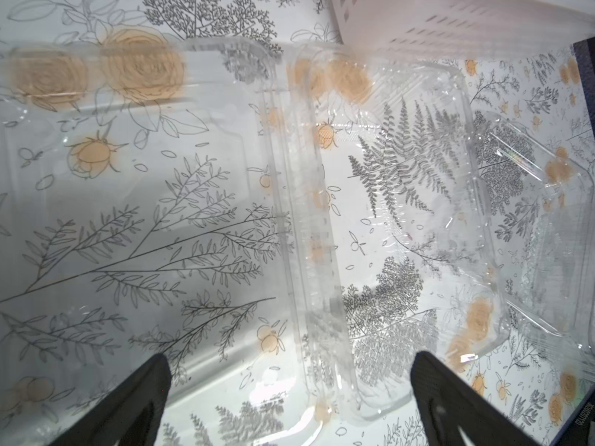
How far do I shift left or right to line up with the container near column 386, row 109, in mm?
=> Right by 84mm
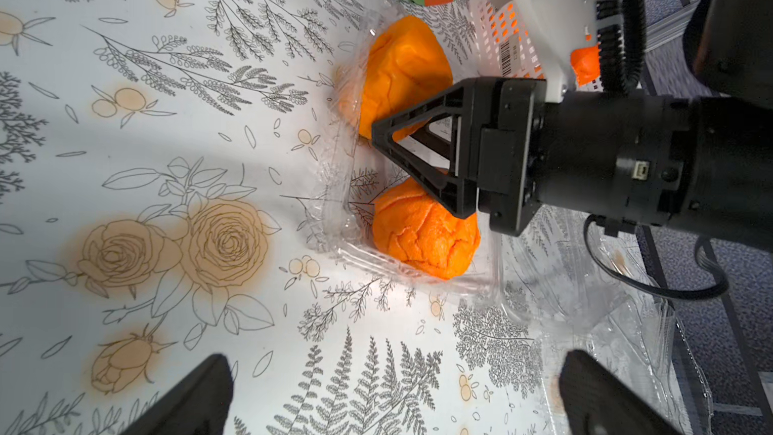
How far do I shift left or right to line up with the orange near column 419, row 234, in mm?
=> Right by 15mm
